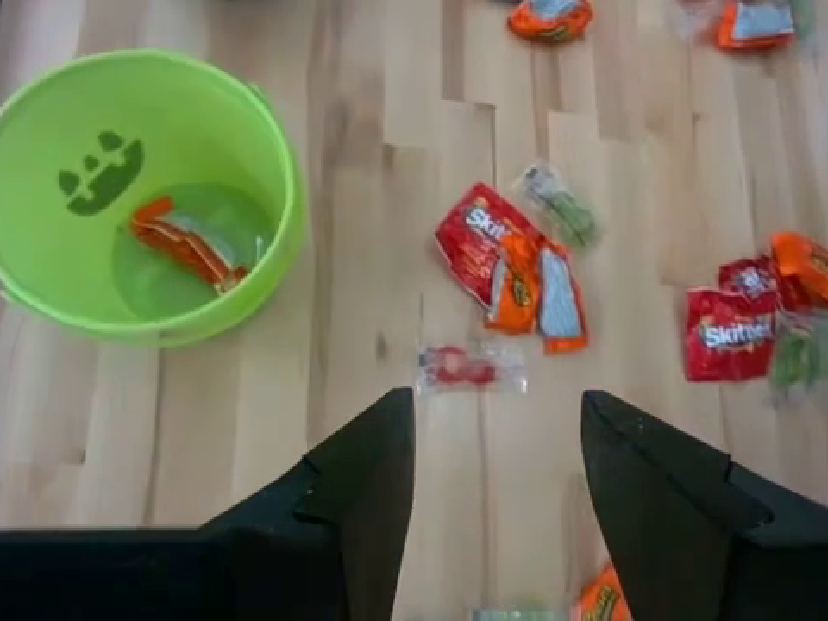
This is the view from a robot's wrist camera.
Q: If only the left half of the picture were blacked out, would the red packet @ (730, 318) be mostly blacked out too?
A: No.
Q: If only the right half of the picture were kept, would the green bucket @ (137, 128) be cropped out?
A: Yes.
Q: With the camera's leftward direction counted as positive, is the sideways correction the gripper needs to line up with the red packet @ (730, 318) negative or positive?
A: Negative.
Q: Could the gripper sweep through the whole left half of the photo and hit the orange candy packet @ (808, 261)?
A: No.
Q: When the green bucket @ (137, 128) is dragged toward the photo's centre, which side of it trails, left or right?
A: Left.
